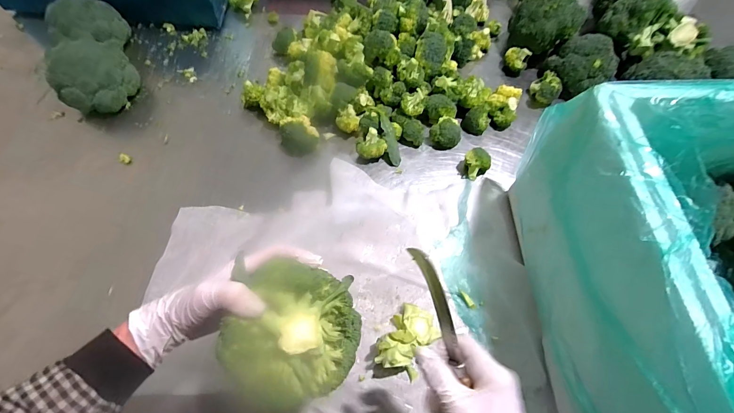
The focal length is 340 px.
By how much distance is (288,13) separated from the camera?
0.810 meters

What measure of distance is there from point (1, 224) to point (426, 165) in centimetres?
74.0

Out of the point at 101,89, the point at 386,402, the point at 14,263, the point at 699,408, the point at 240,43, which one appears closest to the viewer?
the point at 699,408

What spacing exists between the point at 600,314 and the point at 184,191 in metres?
0.644

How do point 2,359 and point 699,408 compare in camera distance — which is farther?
point 2,359

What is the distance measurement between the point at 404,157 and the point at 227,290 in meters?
0.439

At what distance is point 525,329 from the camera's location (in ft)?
1.618

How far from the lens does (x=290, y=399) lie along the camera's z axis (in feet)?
0.977

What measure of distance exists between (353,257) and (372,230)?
0.056 m

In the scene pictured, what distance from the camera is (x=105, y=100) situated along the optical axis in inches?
24.53

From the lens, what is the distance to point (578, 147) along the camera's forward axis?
1.304 feet

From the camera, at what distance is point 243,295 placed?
11.56 inches

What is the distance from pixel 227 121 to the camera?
2.188 ft

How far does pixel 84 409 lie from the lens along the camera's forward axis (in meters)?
0.270

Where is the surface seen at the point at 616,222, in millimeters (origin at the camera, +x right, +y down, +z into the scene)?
(255, 16, 344)

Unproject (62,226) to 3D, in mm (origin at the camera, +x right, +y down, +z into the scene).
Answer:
(-514, 34, 567)

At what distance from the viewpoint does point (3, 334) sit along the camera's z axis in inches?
19.78

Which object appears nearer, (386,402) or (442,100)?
(386,402)

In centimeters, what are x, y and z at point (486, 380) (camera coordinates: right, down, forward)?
(10.3, 14.9, 28.9)

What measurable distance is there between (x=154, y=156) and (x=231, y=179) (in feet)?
0.511

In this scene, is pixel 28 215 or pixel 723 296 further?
pixel 28 215

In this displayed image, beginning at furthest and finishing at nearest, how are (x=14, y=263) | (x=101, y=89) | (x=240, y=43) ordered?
1. (x=240, y=43)
2. (x=101, y=89)
3. (x=14, y=263)

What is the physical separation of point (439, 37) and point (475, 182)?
0.285 m
